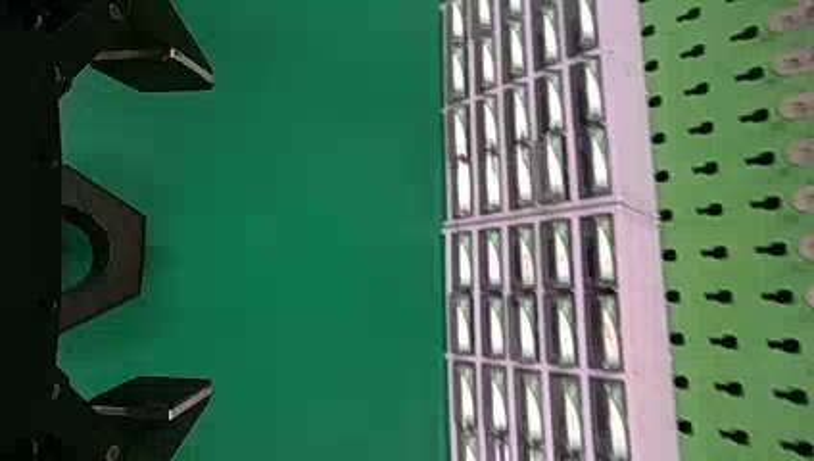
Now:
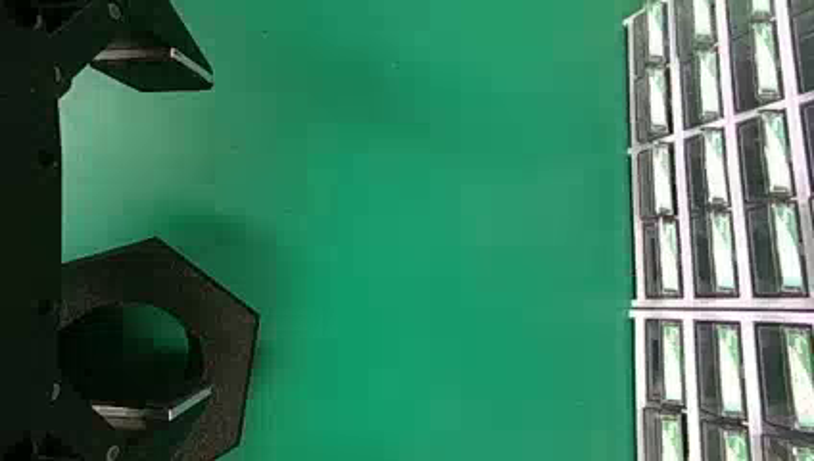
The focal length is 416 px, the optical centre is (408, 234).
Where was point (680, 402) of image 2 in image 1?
[469, 285]
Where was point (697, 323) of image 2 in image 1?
[479, 232]
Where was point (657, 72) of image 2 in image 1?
[458, 49]
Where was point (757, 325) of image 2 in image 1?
[510, 228]
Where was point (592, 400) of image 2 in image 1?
[412, 292]
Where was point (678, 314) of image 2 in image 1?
[469, 227]
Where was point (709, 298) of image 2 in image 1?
[486, 214]
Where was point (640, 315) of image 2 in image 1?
[448, 231]
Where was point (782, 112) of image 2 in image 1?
[525, 84]
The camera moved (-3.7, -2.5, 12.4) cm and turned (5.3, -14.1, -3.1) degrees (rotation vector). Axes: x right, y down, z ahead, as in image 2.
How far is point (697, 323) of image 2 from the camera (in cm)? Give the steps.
Match in image 1: (479, 232)
Lens distortion: small
With the camera's turn undone = (479, 232) rotated by (-5.3, 14.1, 3.1) degrees = (591, 279)
Shift in x = 591 - 697 = -106 px
Pixels from centre = 591 - 408 = 183 px
Depth = (focal length × move right - pixels from centre × move ahead) / shift = (416 × (-3.7) - 183 × 12.4) / (-106) = (-1539.2 - 2269.2) / (-106) = -3808.4 / (-106) = 35.9 cm
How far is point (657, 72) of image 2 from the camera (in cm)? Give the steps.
Match in image 1: (458, 49)
Lens distortion: small
With the camera's turn undone = (458, 49) rotated by (-5.3, 14.1, 3.1) degrees = (573, 89)
Shift in x = 573 - 657 = -84 px
Pixels from centre = 573 - 408 = 165 px
Depth = (focal length × move right - pixels from centre × move ahead) / shift = (416 × (-3.7) - 165 × 12.4) / (-84) = (-1539.2 - 2046) / (-84) = -3585.2 / (-84) = 42.7 cm
